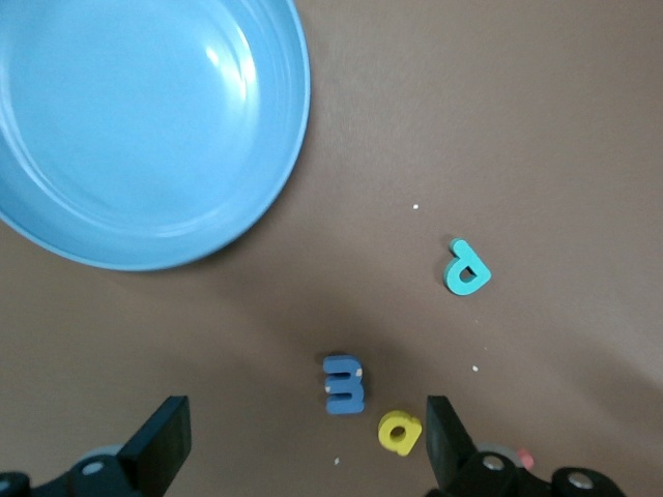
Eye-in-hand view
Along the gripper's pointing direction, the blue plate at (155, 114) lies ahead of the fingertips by 7.7 cm.
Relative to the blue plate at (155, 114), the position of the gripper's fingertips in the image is lower.
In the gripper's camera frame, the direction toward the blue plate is up.
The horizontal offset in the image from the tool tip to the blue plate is 9.3 cm left.
